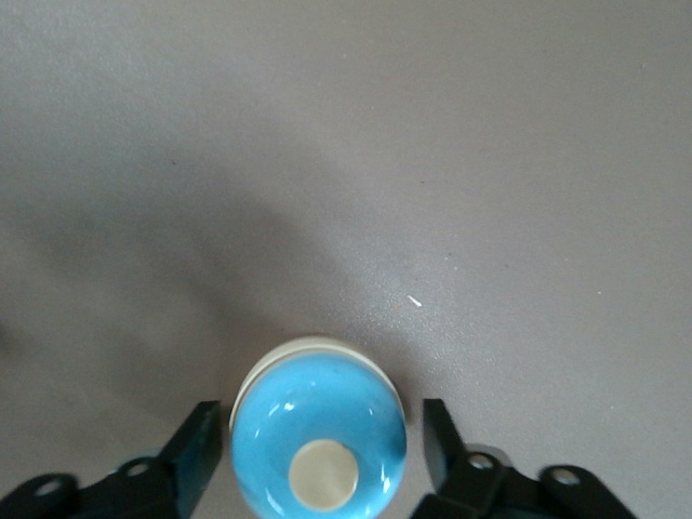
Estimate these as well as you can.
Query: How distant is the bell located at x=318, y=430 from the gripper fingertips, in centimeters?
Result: ~4.1cm
